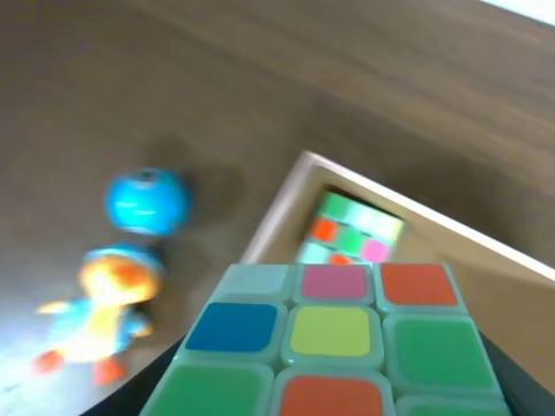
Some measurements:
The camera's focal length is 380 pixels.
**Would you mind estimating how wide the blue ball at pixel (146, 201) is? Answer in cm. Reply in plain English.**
From the image, the width of the blue ball at pixel (146, 201) is estimated at 6.8 cm.

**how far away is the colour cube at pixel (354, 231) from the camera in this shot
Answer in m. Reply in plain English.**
The depth of the colour cube at pixel (354, 231) is 0.267 m.

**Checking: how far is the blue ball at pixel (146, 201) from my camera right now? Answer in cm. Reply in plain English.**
Seen from the camera, the blue ball at pixel (146, 201) lies at a depth of 30.7 cm.

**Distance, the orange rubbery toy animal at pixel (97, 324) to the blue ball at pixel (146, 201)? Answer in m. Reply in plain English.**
A straight line from the orange rubbery toy animal at pixel (97, 324) to the blue ball at pixel (146, 201) would be 0.106 m long.

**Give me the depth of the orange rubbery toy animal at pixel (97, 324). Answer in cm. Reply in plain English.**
From where the picture was taken, the orange rubbery toy animal at pixel (97, 324) is about 30.0 cm away.

